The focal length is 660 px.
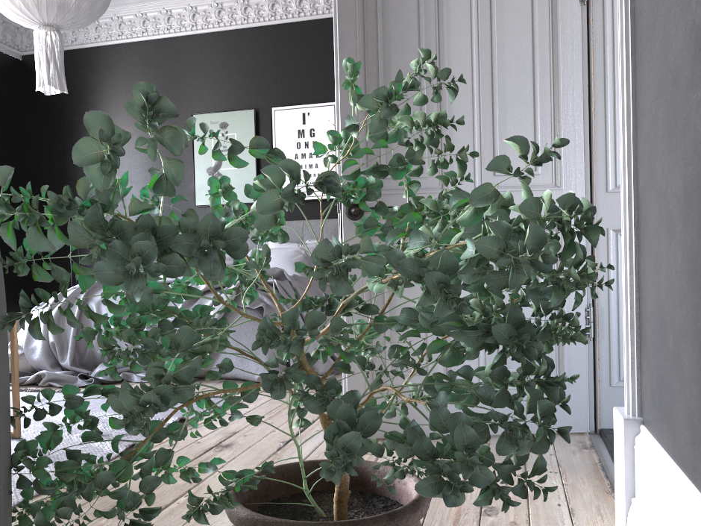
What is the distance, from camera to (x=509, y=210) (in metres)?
0.93

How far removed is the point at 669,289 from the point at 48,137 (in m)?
8.29

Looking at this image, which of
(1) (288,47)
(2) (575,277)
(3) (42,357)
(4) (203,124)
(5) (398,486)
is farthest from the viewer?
(1) (288,47)

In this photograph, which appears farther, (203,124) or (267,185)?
(203,124)

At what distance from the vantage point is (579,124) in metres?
2.88

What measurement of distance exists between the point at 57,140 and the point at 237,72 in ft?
8.18

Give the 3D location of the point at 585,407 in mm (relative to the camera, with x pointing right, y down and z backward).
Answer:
(1018, 628, -2867)

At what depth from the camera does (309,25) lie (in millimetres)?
7425

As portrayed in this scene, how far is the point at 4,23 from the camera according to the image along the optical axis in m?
7.93

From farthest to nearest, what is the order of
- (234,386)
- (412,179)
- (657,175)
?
(412,179)
(657,175)
(234,386)

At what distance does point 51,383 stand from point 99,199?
4.20m

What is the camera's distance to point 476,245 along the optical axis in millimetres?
682

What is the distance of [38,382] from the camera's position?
4.50 m

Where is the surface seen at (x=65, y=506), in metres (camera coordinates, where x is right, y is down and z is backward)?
(-0.38, 0.33, -0.87)

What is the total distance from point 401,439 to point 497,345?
227mm

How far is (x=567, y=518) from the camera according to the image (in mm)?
1911

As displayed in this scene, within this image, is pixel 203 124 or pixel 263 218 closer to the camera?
pixel 263 218

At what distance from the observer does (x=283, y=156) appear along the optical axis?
1061 millimetres

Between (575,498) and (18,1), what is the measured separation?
3812mm

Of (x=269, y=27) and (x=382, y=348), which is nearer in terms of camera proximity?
(x=382, y=348)

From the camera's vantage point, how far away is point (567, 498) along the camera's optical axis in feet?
6.84

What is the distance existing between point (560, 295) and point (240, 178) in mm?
7031

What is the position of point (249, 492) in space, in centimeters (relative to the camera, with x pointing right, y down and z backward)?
(-19, 44, -125)
